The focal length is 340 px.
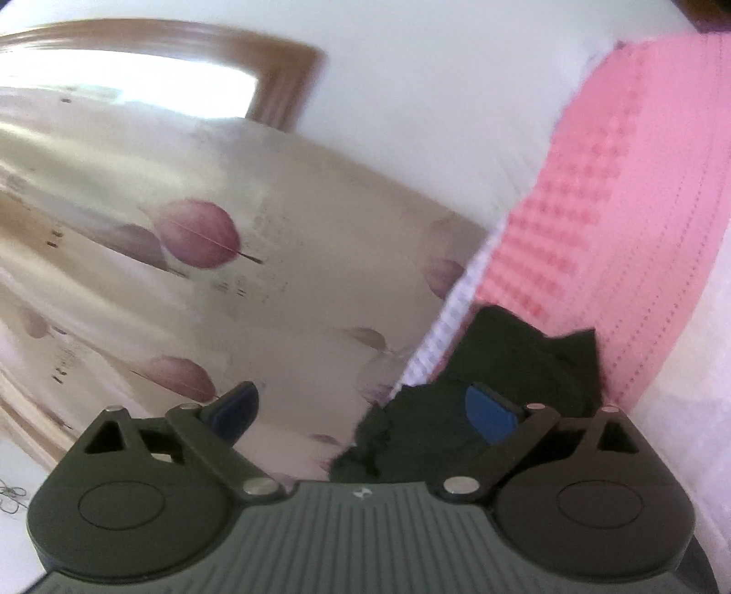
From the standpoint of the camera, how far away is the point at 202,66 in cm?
27.7

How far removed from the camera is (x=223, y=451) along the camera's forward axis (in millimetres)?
68

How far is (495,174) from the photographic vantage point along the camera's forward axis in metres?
0.375

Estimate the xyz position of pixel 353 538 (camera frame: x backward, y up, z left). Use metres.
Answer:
(-0.045, -0.035, 0.002)

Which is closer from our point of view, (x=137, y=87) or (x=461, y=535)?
(x=461, y=535)

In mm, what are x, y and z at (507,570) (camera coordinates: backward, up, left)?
(-37, -38, -21)

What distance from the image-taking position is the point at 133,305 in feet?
1.555

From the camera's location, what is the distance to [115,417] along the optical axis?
0.238ft

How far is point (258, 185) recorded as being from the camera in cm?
38.8

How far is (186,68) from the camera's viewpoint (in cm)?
27.4

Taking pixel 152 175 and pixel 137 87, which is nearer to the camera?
pixel 137 87

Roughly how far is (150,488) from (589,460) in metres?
0.091

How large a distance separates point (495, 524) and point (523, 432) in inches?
1.30

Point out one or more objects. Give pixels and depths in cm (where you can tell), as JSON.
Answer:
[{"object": "bedspread", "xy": [617, 206]}, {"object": "curtain", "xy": [229, 256], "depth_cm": 42.4}]

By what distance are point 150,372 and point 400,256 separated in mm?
490

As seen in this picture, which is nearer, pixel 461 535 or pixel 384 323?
pixel 461 535

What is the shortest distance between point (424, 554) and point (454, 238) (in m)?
0.415

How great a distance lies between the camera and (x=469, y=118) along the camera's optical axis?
33.8 cm
